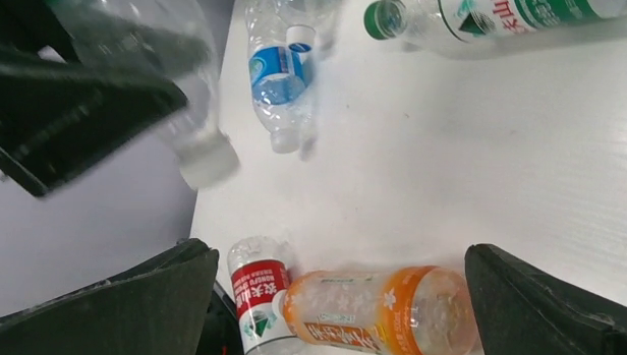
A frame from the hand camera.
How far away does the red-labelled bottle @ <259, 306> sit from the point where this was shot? 45.3cm
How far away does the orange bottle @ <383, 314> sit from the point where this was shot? 28.1cm
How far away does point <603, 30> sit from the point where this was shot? 24.4cm
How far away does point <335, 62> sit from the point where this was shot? 48.6cm
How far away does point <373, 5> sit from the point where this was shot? 36.5cm
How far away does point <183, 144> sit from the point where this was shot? 23.2cm
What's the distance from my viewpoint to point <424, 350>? 25.7cm
